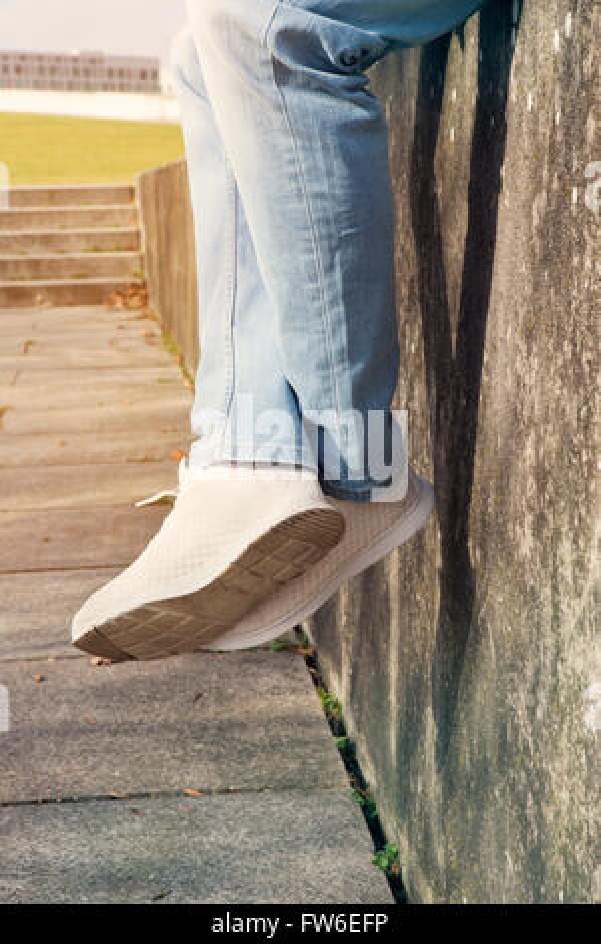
Q1. What's the depth to the white sneaker at (x=210, y=565)? In feet, please. Roughly is fine. Number only.
A1. 5

Q2. depth of the sneaker sole at (x=220, y=593)
In feet, please. Roughly is fine. Number only.
A2. 5

